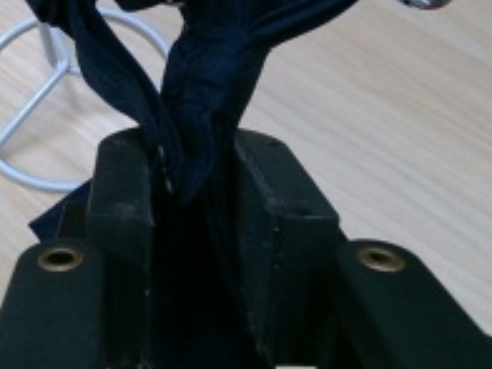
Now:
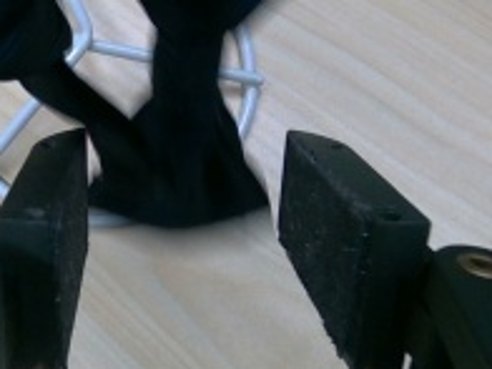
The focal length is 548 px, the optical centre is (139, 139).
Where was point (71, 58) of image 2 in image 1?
[53, 80]
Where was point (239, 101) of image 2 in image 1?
hidden
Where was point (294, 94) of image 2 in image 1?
hidden
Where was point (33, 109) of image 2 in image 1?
[28, 111]
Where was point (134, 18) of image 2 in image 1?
hidden
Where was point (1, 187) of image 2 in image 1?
[3, 164]
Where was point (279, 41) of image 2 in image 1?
hidden
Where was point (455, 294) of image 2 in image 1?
on the gripper
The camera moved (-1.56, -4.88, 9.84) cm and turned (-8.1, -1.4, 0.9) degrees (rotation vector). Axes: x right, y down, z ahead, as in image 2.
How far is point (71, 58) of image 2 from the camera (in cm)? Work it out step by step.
Same point in image 1: (53, 80)
Lens distortion: small
With the camera's turn undone = (53, 80) rotated by (8.1, 1.4, -0.9) degrees = (63, 2)
Parallax in y = 2 - 58 = -56 px
Pixels from centre = 2 - 139 = -137 px
Depth = (focal length * move down - pixels from centre * move ahead) / parallax = (548 * (-4.88) - (-137) * 9.84) / (-56) = (-2674.24 - (-1348.08)) / (-56) = -1326.16 / (-56) = 23.7 cm
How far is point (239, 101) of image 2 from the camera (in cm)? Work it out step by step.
Same point in image 1: hidden, so can't triangulate
Depth by eye: about 23.3 cm
